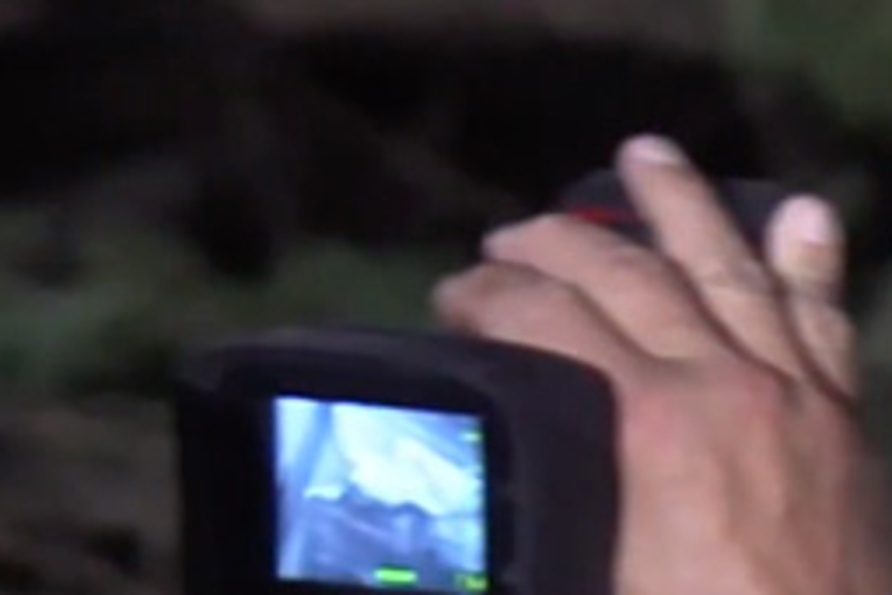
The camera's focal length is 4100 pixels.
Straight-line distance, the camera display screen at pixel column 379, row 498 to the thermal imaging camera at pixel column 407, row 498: 1.1 cm.
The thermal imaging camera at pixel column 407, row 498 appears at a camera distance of 119.5 cm.
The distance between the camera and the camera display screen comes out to 120.1 cm.
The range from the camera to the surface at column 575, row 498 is 115.6 cm.
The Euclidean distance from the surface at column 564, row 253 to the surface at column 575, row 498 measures 8.3 cm.
